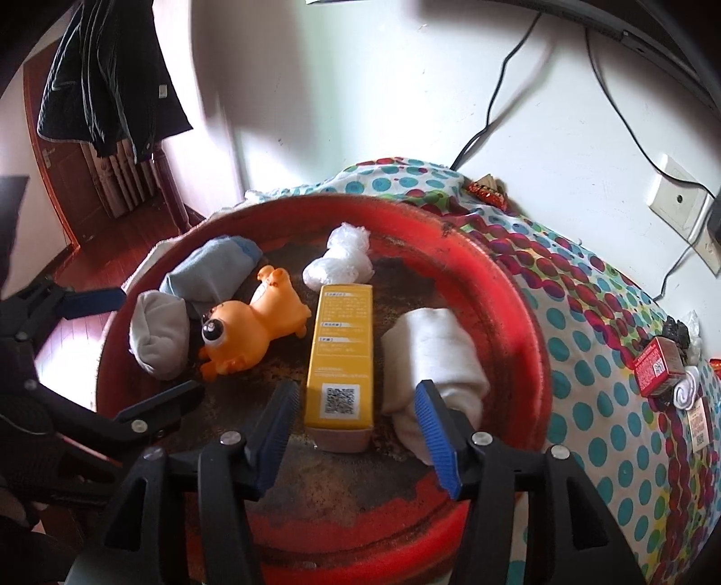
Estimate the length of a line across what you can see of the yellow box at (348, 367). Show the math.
Actual span ~ 3.0 cm
Opposite edges: (309, 367), (373, 368)
Span in the image = sqrt((373 - 309)**2 + (368 - 367)**2) = 64 px
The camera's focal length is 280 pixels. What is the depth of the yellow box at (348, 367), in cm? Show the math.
Distance = focal length * actual span / span in the image = 280 * 3.0 / 64 = 13.1 cm
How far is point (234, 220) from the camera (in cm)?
25.4
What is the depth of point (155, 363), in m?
0.139
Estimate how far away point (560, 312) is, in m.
0.215
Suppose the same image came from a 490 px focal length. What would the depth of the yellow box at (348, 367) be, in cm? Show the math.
Distance = focal length * actual span / span in the image = 490 * 3.0 / 64 = 23.0 cm
